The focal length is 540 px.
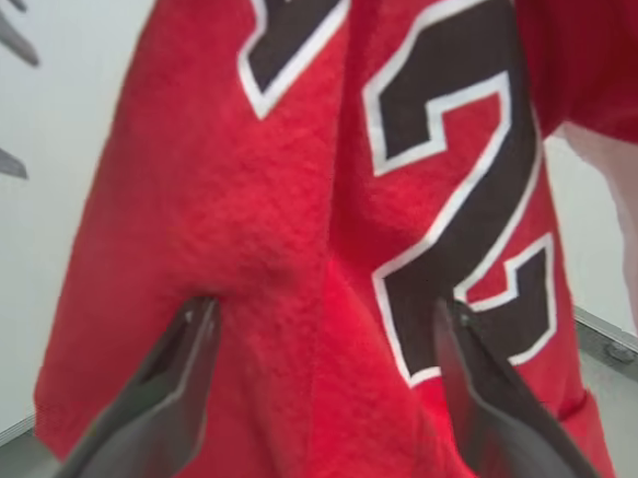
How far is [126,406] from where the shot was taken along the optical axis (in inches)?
3.14

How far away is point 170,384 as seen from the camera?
85 mm

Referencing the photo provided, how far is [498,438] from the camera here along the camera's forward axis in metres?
0.077

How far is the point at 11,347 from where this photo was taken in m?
0.506

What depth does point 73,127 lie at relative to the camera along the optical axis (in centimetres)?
46.2

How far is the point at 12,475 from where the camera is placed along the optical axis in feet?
1.856

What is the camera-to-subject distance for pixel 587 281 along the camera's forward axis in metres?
0.647
